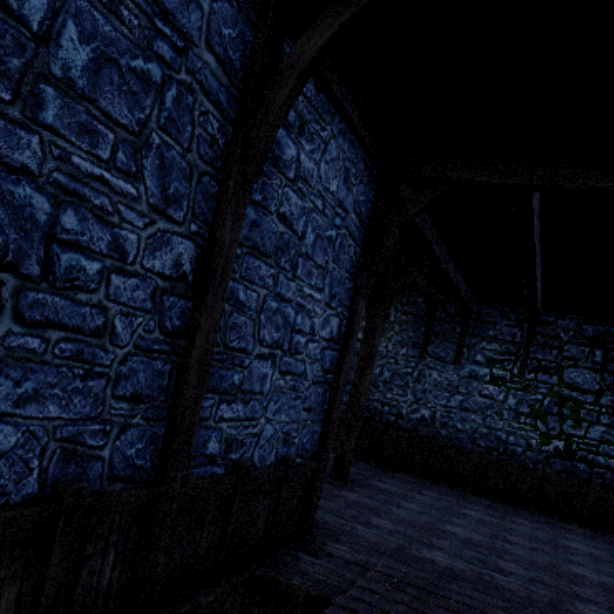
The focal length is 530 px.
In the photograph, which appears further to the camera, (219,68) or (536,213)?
(536,213)

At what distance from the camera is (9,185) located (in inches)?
106

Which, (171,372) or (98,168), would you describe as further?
(171,372)

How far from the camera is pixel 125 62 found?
10.7 feet

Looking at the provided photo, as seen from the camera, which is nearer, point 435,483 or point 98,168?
point 98,168

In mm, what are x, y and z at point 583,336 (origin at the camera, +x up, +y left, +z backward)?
(-822, -7085, -13646)

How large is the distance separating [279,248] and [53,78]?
2535mm

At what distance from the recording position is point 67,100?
9.62 feet

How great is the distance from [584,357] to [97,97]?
1351 centimetres

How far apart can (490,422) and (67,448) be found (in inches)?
507

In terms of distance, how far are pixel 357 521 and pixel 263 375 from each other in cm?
399

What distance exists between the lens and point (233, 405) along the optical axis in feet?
15.6

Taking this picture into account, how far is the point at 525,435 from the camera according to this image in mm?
13648

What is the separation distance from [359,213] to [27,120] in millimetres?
4439

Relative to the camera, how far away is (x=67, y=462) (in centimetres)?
316

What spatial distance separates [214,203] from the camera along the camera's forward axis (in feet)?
13.6

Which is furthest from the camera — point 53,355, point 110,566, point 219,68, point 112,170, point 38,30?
point 219,68

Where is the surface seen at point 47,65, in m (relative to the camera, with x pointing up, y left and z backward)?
(1.16, 1.28, -2.82)

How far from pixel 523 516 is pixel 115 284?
11213mm

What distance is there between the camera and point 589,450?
13.0 metres

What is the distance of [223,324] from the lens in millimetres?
4446

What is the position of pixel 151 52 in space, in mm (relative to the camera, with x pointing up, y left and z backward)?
(1480, 924, -3420)

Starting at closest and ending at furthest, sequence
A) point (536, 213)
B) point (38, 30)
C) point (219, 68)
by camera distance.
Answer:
point (38, 30), point (219, 68), point (536, 213)
